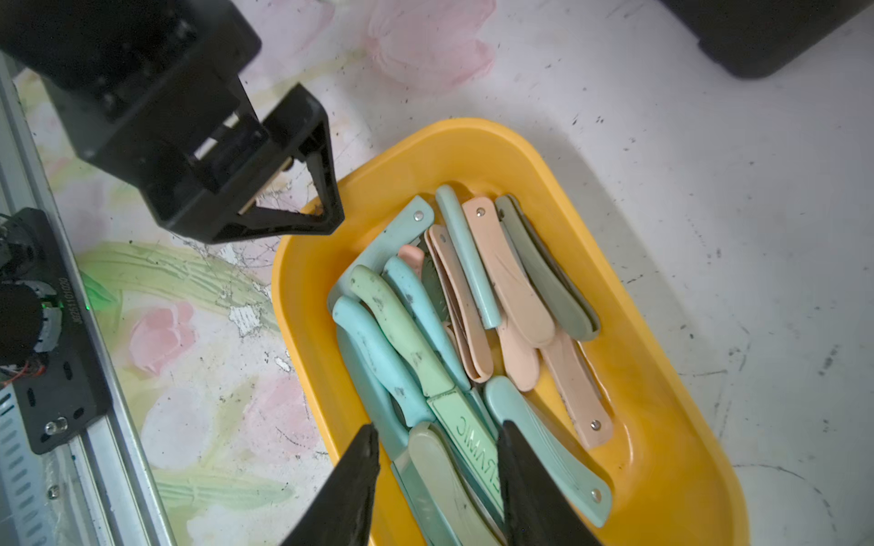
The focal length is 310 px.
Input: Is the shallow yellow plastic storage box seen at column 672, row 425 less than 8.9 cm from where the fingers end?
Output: No.
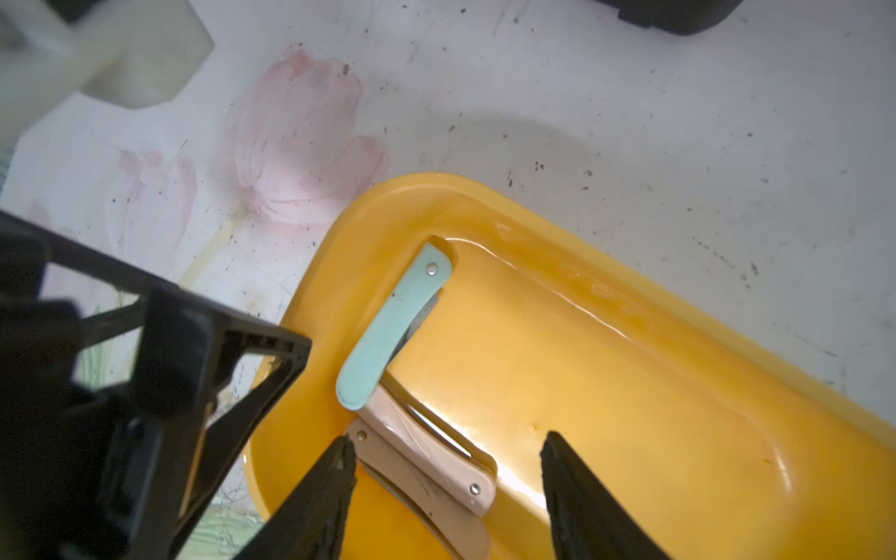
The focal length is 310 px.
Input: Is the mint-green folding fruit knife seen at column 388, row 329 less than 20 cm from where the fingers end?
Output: Yes.
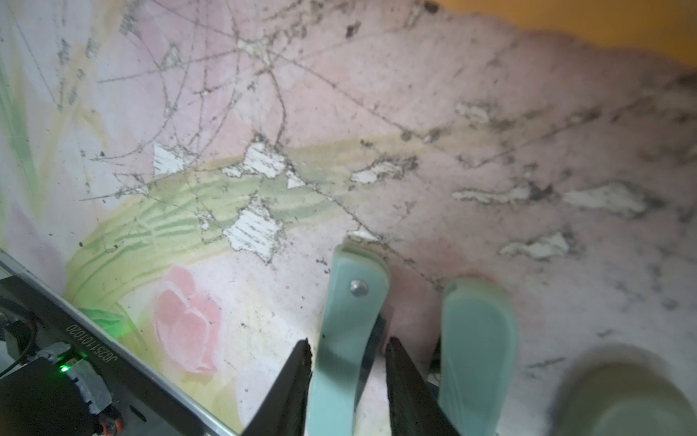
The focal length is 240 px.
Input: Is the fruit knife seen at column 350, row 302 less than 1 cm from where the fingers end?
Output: No.
